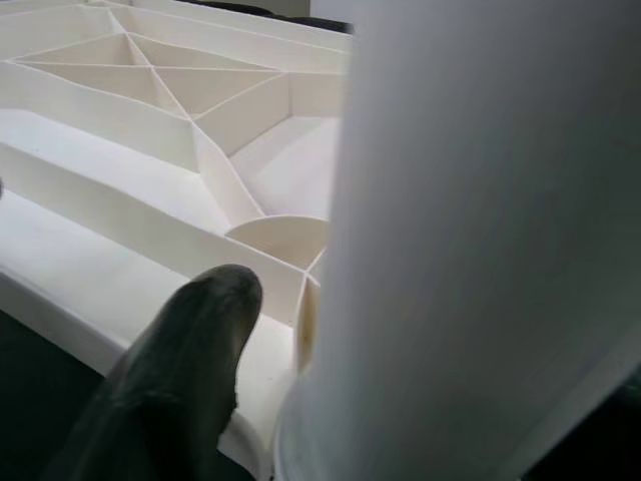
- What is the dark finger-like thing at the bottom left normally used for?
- Gripping and holding objects
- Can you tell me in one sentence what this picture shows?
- A close-up of a thick pale cylinder standing at the corner of a white ribbed panel, with a dark gripper finger in front.
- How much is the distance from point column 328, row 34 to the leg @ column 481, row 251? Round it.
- Approx. 11 inches.
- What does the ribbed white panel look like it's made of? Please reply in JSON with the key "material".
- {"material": "plastic"}
